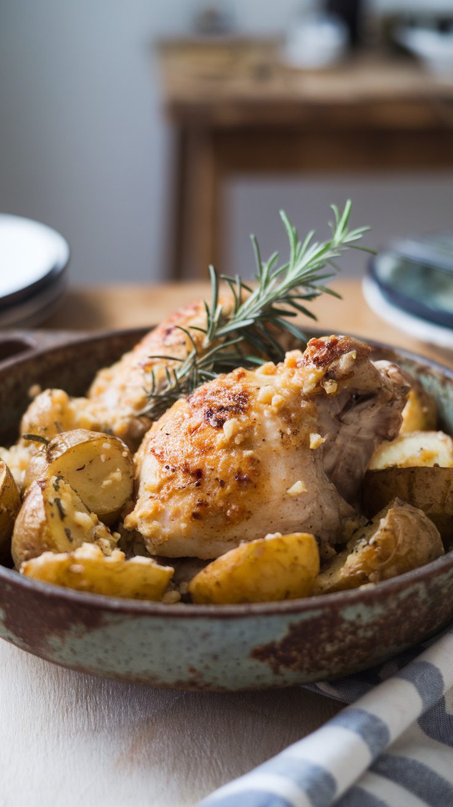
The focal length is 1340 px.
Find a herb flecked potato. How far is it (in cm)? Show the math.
Position in the image: (101, 573)
Opposite edges: (23, 563), (168, 579)
Size in the image = sqrt((168 - 23)^2 + (579 - 563)^2) = 146 px
True size ≈ 5.7 cm
Distance = focal length * true size / size in the image = 1340 * 5.7 / 146 = 52.3 cm
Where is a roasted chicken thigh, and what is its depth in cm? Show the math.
Position in the image: (267, 450)
Opposite edges: (127, 528), (400, 375)
Size in the image = sqrt((400 - 127)^2 + (528 - 375)^2) = 313 px
True size ≈ 13.2 cm
Distance = focal length * true size / size in the image = 1340 * 13.2 / 313 = 56.5 cm
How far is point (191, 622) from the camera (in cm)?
49.8
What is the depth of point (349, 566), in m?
0.54
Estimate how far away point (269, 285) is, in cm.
65.5
